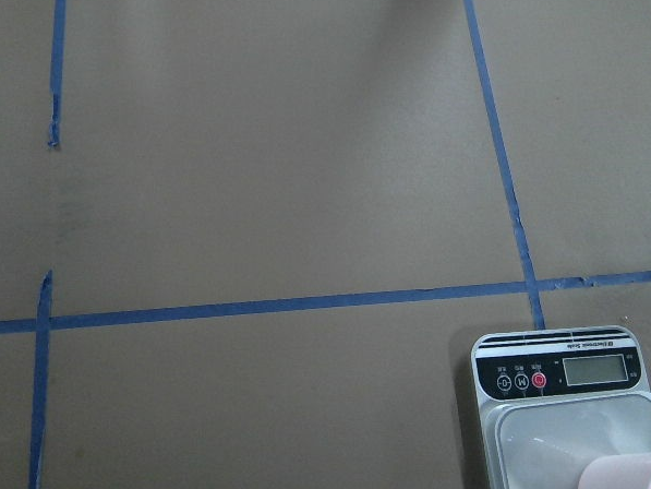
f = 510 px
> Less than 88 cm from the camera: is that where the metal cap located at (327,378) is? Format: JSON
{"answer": null}
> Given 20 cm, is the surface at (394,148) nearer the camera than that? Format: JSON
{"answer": false}
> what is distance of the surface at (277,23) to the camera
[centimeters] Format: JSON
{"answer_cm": 49.0}
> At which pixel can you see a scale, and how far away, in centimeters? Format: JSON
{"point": [557, 372], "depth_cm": 40.5}
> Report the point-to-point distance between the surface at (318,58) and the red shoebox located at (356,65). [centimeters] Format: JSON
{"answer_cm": null}
